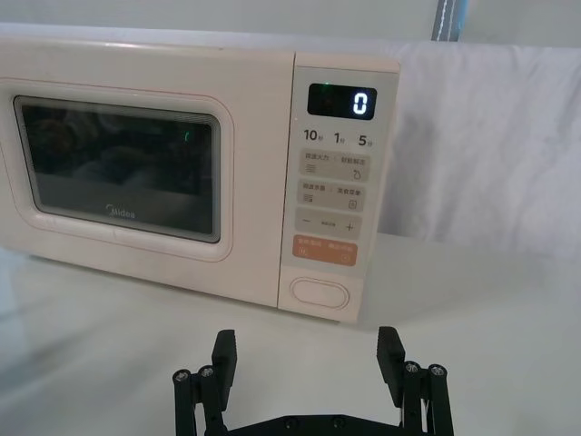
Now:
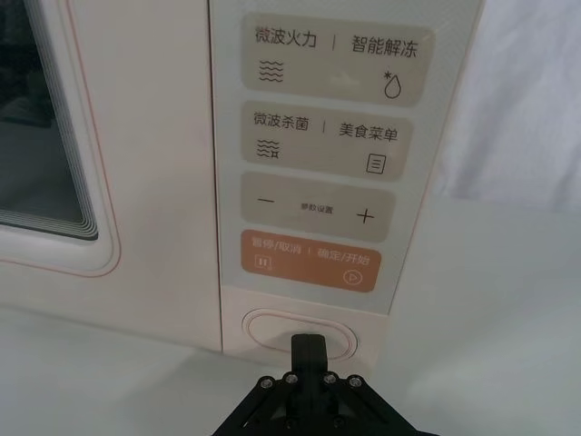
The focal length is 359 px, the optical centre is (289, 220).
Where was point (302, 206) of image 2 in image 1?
[322, 223]
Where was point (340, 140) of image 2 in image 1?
[338, 194]
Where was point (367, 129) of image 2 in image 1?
[348, 190]
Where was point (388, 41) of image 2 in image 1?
[354, 159]
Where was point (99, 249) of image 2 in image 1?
[220, 247]
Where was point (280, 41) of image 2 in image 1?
[315, 158]
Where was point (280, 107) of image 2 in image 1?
[314, 181]
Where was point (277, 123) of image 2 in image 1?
[312, 188]
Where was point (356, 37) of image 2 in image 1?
[343, 157]
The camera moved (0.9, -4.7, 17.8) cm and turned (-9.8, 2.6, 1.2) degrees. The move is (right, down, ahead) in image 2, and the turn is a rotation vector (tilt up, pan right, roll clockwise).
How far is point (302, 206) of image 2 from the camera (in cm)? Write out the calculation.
Same point in image 1: (322, 223)
Lens distortion: small
Corrected for the turn = (322, 223) rotated by (9.8, -2.6, -1.2) degrees = (305, 161)
Parallax in y = 161 − 206 = -45 px
Pixels from centre = 161 − 220 = -59 px
Depth = (focal length × move down − pixels from centre × move ahead) / parallax = (359 × (-4.7) − (-59) × 17.8) / (-45) = (-1687.3 − (-1050.2)) / (-45) = -637.1 / (-45) = 14.2 cm
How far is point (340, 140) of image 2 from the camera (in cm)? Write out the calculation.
Same point in image 1: (338, 194)
Lens distortion: small
Corrected for the turn = (338, 194) rotated by (9.8, -2.6, -1.2) degrees = (321, 130)
Parallax in x = 321 − 340 = -19 px
Pixels from centre = 321 − 289 = 32 px
Depth = (focal length × move right − pixels from centre × move ahead) / parallax = (359 × 0.9 − 32 × 17.8) / (-19) = (323.1 − 569.6) / (-19) = -246.5 / (-19) = 13.0 cm
